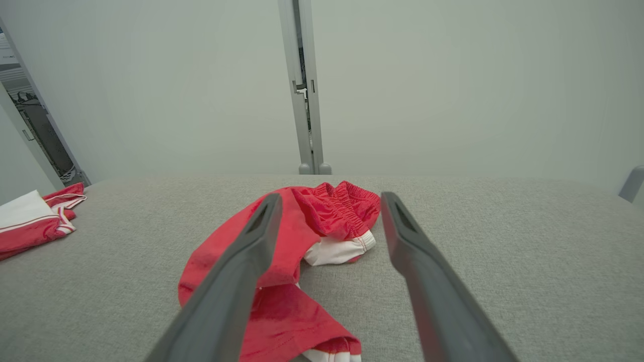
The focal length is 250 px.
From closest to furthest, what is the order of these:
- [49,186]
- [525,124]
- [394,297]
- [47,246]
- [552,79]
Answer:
[394,297] → [47,246] → [552,79] → [525,124] → [49,186]

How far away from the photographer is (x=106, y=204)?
1.433ft

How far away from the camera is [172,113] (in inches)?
32.23

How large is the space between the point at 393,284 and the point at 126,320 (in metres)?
0.260

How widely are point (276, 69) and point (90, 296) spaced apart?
63.4 centimetres

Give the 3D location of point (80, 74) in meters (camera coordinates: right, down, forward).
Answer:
(-0.819, -0.362, 0.804)

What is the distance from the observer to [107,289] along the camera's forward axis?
0.265 meters

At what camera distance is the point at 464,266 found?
0.835 feet

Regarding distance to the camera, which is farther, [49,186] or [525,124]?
[49,186]

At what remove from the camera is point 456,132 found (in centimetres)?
69.4

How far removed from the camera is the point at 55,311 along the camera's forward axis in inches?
9.71

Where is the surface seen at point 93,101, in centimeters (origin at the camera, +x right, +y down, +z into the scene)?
(-80.6, -28.0, 84.6)

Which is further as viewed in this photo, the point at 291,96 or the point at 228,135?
the point at 228,135

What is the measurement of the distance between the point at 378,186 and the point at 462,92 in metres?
0.427

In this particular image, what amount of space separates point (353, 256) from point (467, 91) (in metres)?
0.598

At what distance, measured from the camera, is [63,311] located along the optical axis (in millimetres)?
246

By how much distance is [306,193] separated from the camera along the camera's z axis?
1.001ft

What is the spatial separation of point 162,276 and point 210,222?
0.308 feet

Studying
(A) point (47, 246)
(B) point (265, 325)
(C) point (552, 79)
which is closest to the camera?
(B) point (265, 325)

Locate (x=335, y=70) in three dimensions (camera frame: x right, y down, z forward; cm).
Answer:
(3.6, -30.0, 67.4)

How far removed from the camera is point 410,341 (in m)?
0.197

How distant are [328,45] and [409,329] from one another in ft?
2.147

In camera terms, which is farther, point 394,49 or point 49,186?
point 49,186
